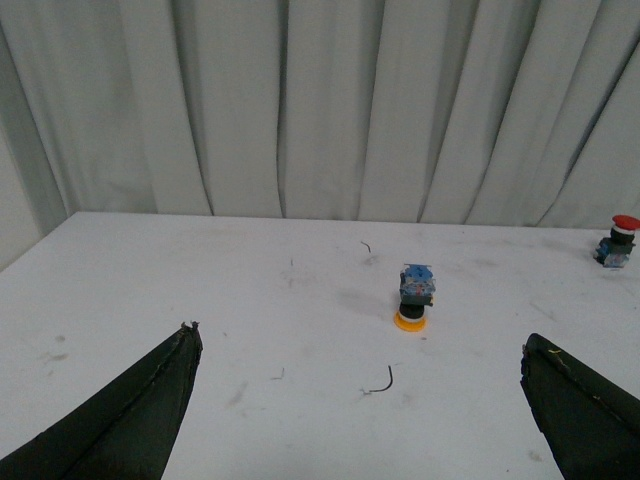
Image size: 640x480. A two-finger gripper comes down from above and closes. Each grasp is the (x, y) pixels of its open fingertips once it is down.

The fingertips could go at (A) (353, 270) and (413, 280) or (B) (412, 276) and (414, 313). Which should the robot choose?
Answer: B

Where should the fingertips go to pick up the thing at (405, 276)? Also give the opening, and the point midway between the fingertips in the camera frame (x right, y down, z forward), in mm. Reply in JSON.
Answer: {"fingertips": [[387, 299], [438, 289]], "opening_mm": 68, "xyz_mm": [107, 56, 462]}

